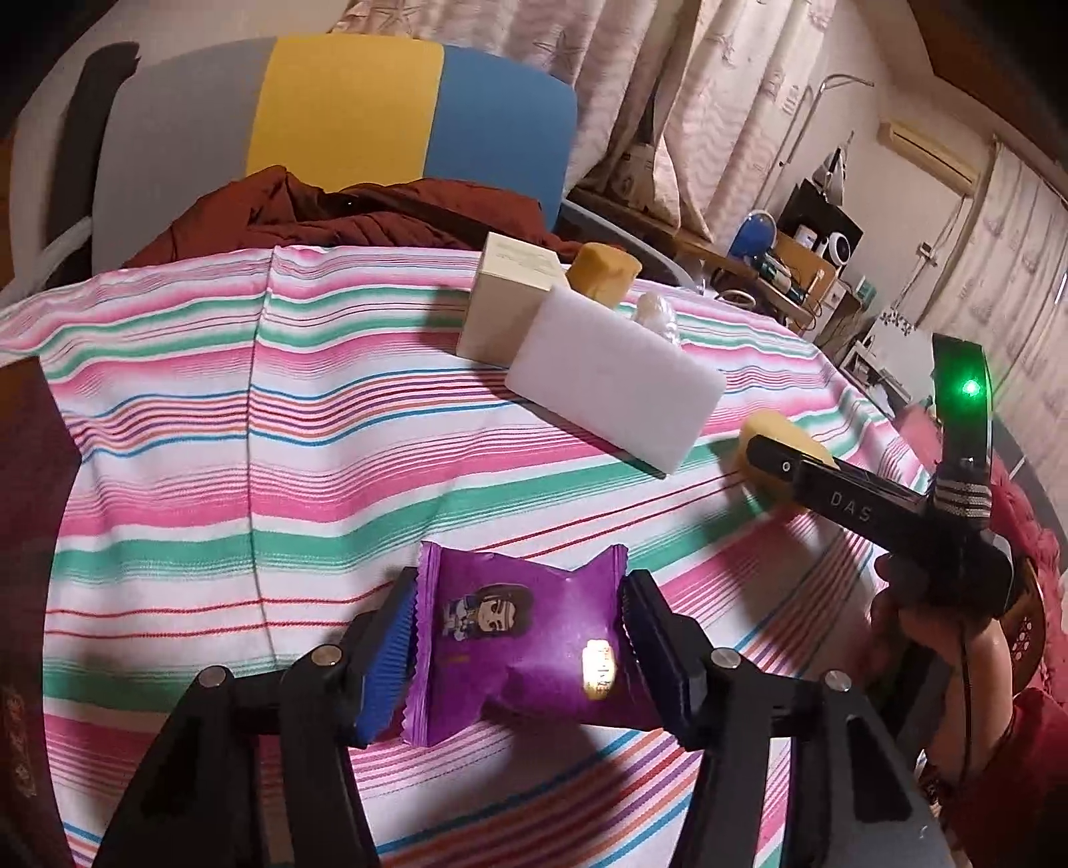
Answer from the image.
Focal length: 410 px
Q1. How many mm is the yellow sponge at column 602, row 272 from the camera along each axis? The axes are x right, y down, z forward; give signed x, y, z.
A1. (58, -145, 280)

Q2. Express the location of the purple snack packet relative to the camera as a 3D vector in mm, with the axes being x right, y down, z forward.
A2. (0, 41, 92)

